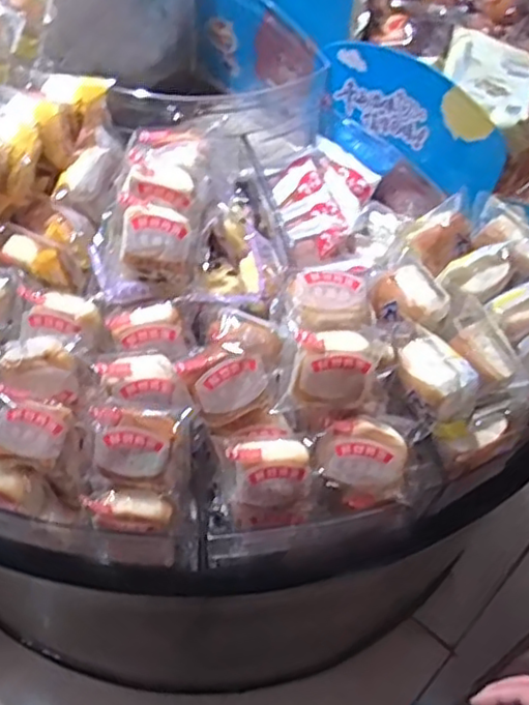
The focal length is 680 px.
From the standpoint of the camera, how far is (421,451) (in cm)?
78.6

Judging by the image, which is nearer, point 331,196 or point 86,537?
point 86,537

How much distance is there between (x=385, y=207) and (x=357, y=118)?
0.395ft

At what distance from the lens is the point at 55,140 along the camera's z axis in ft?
2.75

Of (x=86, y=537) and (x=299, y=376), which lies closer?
(x=299, y=376)

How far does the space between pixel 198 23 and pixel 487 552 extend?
113.7 centimetres

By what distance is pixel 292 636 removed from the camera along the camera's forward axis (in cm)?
128.1

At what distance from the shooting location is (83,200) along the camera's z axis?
0.84 metres

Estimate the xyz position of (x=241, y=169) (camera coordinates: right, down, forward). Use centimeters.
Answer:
(-3.2, -24.0, 93.5)

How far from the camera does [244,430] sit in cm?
74.7

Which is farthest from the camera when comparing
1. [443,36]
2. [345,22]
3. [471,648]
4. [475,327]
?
[471,648]

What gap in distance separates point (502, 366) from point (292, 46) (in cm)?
50.8

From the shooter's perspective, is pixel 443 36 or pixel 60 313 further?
pixel 443 36

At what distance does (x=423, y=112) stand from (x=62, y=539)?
2.230 feet

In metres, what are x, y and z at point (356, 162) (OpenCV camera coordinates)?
(0.122, -0.252, 0.958)

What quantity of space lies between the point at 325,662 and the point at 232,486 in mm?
812

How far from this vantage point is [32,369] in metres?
0.73

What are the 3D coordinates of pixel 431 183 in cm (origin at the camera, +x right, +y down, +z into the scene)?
(21.5, -21.6, 93.2)

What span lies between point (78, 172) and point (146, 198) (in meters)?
0.11

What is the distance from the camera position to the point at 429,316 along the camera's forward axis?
2.524 feet

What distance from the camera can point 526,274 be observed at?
83.4 cm

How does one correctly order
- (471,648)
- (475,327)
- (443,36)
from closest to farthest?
1. (475,327)
2. (443,36)
3. (471,648)

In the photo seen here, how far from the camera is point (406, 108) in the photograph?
0.89 m
